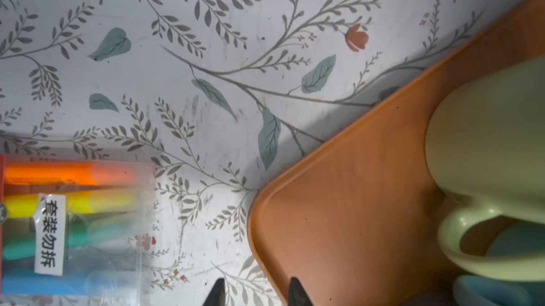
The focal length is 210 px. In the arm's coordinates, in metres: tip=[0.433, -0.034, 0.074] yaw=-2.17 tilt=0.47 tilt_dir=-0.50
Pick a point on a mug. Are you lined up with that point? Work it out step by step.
Mug: at (492, 134)
Where the gripper would land: (257, 252)
Gap right in the image ≈ 0.126 m
Gap up in the image ≈ 0.069 m
Image right, in the arm's axes = (cos(yaw), sin(yaw)) = (cos(-2.17), sin(-2.17)) = (-0.564, -0.826)
Image up, in the arm's axes = (-sin(yaw), cos(yaw)) = (0.826, -0.564)
Move = gap right × image right + gap up × image up = 0.126 × (-0.564, -0.826) + 0.069 × (0.826, -0.564) = (-0.014, -0.143) m
Target = tip + move = (0.433, -0.034) + (-0.014, -0.143) = (0.419, -0.177) m
Distance to move = √((-0.014)² + (-0.143)²) = 0.144 m
Lined up (within 0.02 m)? 0.144 ≥ 0.02, so no
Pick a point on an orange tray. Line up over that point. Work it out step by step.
Orange tray: at (342, 223)
Where the gripper would land: (257, 252)
Gap right in the image ≈ 0.060 m
Gap up in the image ≈ 0.015 m
Image right, in the arm's axes = (cos(yaw), sin(yaw)) = (cos(-2.17), sin(-2.17)) = (-0.564, -0.826)
Image up, in the arm's axes = (-sin(yaw), cos(yaw)) = (0.826, -0.564)
Move = gap right × image right + gap up × image up = 0.060 × (-0.564, -0.826) + 0.015 × (0.826, -0.564) = (-0.021, -0.058) m
Target = tip + move = (0.433, -0.034) + (-0.021, -0.058) = (0.412, -0.092) m
Distance to move = √((-0.021)² + (-0.058)²) = 0.062 m
Lined up to begin with (within 0.02 m)? 0.062 ≥ 0.02, so no
